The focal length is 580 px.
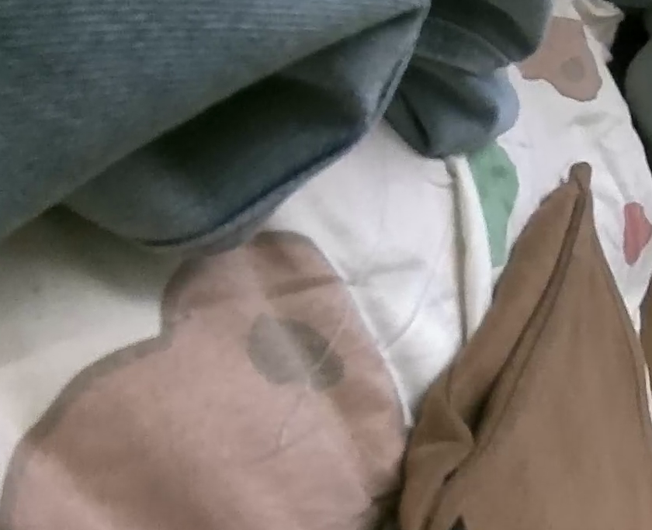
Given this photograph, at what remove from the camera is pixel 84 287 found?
96mm

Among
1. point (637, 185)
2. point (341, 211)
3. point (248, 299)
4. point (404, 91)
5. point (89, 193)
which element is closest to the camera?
point (89, 193)

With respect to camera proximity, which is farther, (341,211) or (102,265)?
(341,211)

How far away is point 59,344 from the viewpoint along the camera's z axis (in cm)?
8.8

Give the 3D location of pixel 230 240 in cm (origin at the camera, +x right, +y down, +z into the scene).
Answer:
(-1.8, -0.5, 10.5)

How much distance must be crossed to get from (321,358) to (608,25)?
0.49m

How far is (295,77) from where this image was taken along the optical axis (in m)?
0.09

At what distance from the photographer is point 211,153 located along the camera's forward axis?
0.09m

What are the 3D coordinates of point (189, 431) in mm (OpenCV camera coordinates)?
(-27, 30, 101)

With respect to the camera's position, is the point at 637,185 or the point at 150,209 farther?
the point at 637,185

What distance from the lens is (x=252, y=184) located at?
0.320ft

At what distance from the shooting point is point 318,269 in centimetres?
14.6

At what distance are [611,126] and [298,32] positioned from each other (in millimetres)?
441

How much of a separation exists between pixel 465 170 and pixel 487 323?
63 millimetres

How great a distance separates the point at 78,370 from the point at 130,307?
0.055 ft

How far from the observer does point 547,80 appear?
1.270ft

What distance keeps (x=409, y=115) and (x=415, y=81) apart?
14 mm

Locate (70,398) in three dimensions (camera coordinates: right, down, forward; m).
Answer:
(-0.044, 0.020, 0.087)

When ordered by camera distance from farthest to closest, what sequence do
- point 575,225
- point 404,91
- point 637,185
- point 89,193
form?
1. point 637,185
2. point 575,225
3. point 404,91
4. point 89,193

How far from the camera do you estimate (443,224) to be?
7.95 inches

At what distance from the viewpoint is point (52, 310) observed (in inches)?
3.53

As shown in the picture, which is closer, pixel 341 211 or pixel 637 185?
pixel 341 211

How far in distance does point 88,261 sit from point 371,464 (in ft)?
0.29
